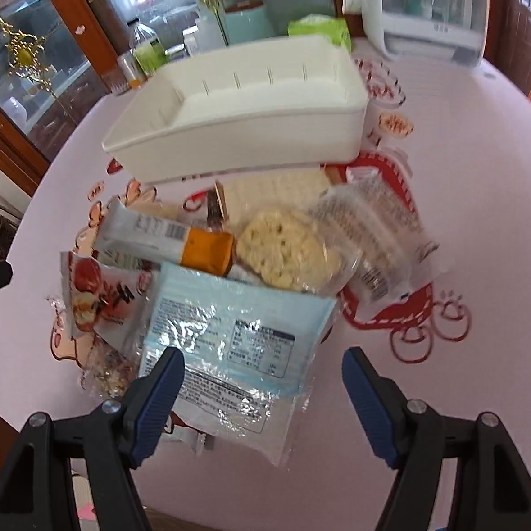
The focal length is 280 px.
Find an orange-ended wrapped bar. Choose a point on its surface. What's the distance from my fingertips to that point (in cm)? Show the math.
Where the fingertips would meet: at (265, 353), depth ~ 12.9 cm
Orange-ended wrapped bar: at (168, 243), depth ~ 22.6 cm
Forward = object depth - fingertip depth = 22.6 - 12.9 = 9.7 cm
Right of the fingertips ~ -8.3 cm
Down from the fingertips ~ -6.6 cm
Distance = sqrt(forward**2 + right**2 + down**2) = sqrt(9.7**2 + (-8.3)**2 + (-6.6)**2) = 14.4 cm
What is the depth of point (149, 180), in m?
0.328
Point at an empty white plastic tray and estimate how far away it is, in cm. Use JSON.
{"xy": [244, 135], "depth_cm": 25.1}
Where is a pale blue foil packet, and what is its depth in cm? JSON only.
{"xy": [235, 347], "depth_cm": 18.4}
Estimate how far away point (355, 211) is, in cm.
20.2
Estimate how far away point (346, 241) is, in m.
0.197
